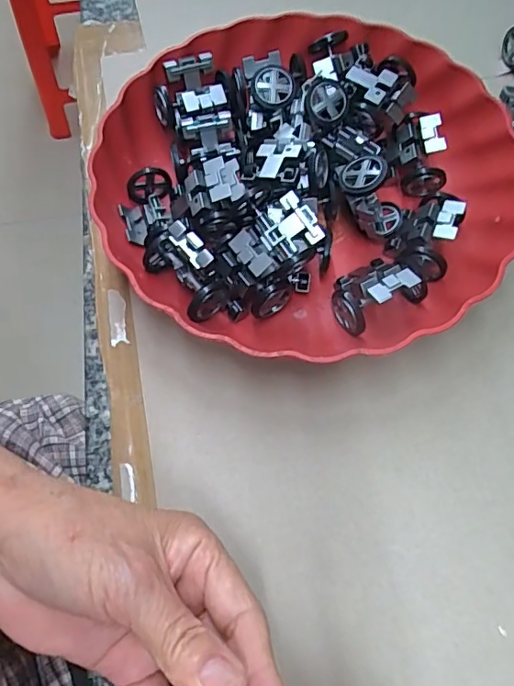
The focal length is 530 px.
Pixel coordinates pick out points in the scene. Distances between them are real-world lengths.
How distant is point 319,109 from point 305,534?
9.72 inches

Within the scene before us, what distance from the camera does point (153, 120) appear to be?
34.5 cm

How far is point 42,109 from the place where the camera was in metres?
1.246

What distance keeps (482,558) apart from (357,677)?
8.2cm

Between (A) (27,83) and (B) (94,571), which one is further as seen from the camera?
(A) (27,83)

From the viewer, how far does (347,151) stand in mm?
321

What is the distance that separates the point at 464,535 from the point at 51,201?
1526mm

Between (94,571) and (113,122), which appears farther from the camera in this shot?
(113,122)

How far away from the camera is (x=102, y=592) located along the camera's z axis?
0.198 metres

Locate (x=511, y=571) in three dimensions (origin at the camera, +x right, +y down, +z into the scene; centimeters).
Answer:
(12.4, 11.1, 26.2)

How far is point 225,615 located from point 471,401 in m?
0.173

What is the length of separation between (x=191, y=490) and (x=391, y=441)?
0.110m

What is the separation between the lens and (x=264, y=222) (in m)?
0.292

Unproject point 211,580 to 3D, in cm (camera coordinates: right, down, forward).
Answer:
(-1.9, 9.8, 22.1)

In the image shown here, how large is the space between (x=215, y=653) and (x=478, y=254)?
9.62 inches

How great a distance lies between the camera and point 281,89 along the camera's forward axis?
316 millimetres

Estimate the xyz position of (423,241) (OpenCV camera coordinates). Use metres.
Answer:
(0.097, -0.059, 0.306)

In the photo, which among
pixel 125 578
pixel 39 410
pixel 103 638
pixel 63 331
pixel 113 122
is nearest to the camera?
pixel 125 578

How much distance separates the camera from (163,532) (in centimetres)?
22.4

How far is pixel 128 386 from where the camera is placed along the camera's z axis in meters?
0.302

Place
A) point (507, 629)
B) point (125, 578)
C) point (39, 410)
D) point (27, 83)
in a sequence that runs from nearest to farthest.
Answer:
1. point (125, 578)
2. point (507, 629)
3. point (39, 410)
4. point (27, 83)

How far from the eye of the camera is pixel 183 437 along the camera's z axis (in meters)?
0.289

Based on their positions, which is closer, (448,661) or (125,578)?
(125,578)
